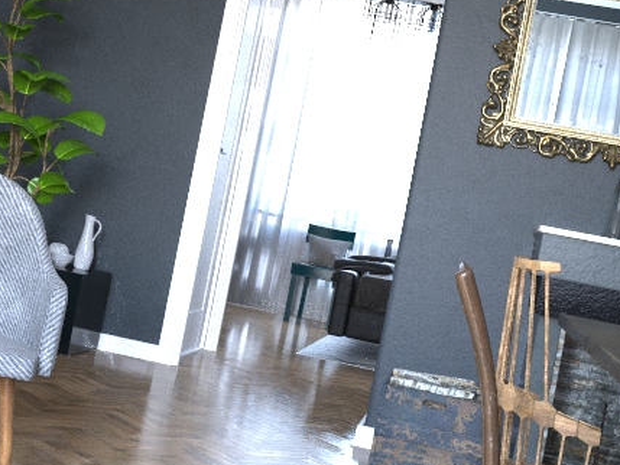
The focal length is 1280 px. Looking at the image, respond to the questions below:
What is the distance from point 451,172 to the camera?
16.7 ft

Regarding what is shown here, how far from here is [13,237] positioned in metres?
3.27

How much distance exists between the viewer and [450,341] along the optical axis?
508 cm

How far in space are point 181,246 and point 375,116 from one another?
15.5 feet

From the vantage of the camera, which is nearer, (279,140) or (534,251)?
(534,251)

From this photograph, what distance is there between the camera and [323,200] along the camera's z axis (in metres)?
10.9

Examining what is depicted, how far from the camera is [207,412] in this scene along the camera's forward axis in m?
5.18

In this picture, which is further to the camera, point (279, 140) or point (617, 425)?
point (279, 140)

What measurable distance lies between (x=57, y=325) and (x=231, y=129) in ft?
13.2

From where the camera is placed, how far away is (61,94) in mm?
5603

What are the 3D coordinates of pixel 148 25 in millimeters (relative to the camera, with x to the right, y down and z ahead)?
(-822, -1052, 6433)

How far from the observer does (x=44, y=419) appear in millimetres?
4367

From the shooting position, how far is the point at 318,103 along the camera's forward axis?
10866mm

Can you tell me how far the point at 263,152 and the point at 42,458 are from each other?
7321mm

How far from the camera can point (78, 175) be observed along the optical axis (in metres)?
6.47

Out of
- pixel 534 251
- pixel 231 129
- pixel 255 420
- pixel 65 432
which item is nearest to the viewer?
pixel 65 432

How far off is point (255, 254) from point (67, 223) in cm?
453

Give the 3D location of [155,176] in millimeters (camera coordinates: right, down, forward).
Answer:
(-778, -280, 6416)

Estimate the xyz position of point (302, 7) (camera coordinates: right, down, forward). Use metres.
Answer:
(-0.06, -1.93, 10.92)

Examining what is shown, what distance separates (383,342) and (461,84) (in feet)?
3.52

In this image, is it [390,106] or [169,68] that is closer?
[169,68]

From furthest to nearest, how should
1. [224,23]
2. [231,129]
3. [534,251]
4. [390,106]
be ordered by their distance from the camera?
[390,106] → [231,129] → [224,23] → [534,251]

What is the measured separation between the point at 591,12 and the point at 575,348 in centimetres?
131
